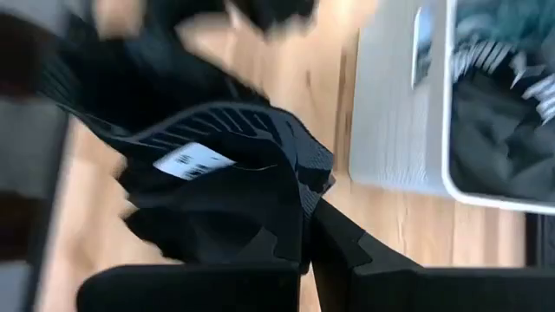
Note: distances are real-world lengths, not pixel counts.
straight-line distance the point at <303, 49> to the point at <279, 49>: 1.6 in
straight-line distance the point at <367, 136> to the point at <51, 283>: 17.7 in
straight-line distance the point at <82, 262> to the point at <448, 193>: 16.8 in
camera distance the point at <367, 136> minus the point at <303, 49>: -2.8 in
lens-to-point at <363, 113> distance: 15.9 in
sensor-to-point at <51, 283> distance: 13.9 in
